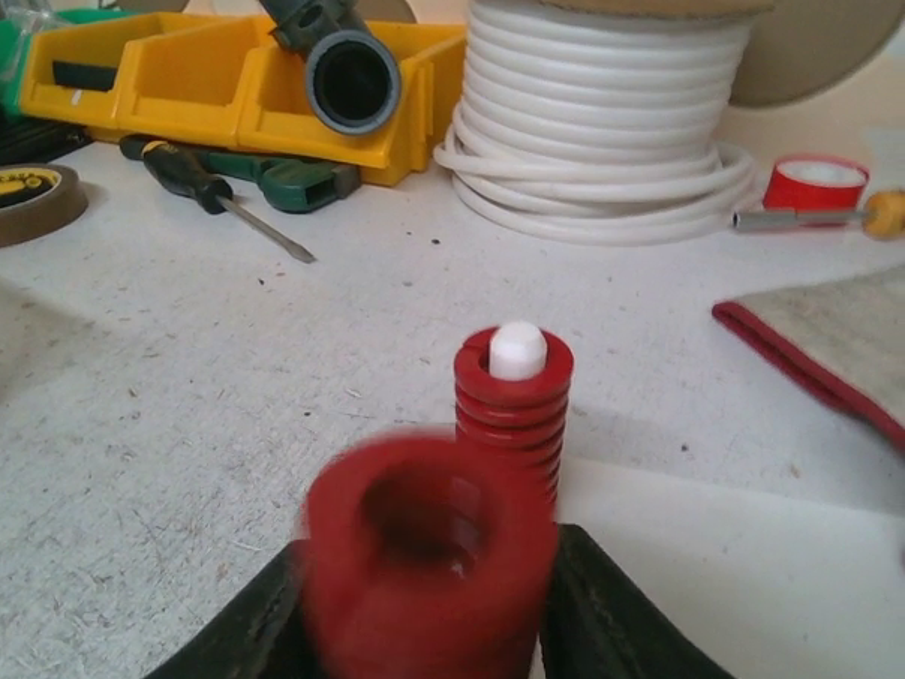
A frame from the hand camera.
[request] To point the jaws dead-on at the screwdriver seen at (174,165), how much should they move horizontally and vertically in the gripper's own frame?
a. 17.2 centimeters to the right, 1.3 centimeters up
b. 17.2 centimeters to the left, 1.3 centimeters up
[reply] b
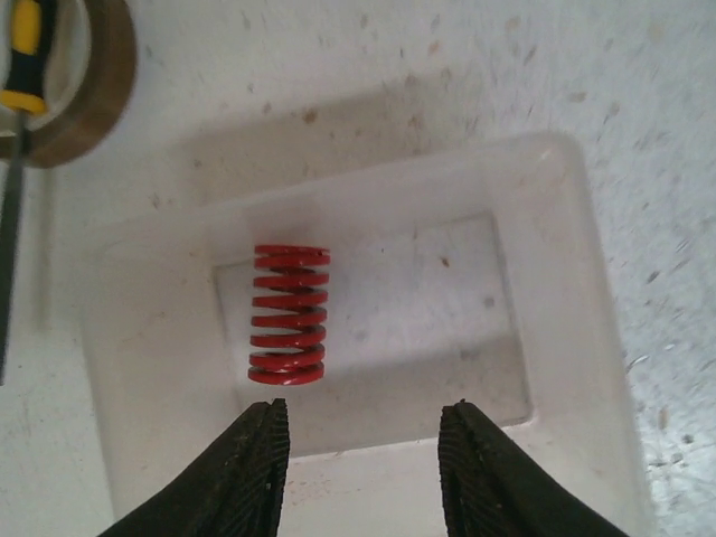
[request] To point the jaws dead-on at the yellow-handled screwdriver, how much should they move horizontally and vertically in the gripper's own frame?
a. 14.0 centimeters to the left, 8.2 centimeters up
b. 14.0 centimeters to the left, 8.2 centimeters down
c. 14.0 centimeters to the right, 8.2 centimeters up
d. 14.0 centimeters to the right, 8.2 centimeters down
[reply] a
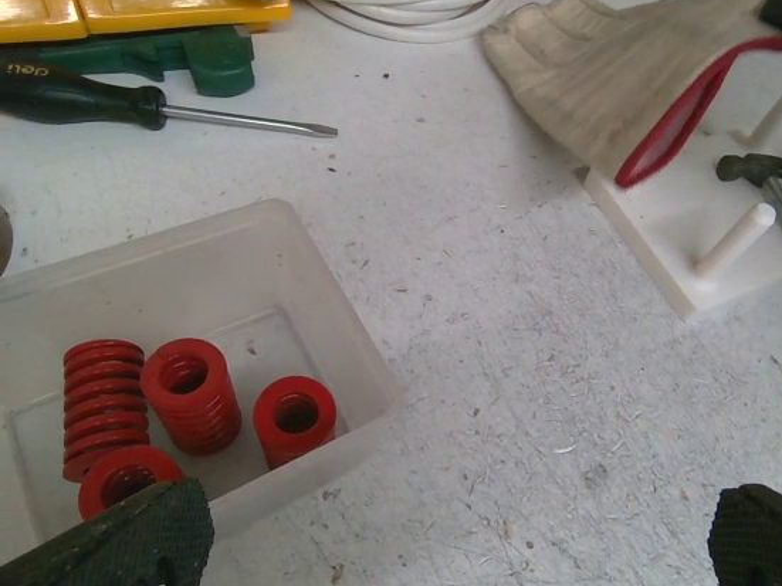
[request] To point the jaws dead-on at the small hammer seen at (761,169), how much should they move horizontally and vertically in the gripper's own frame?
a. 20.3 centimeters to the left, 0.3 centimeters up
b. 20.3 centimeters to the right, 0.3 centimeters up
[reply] b
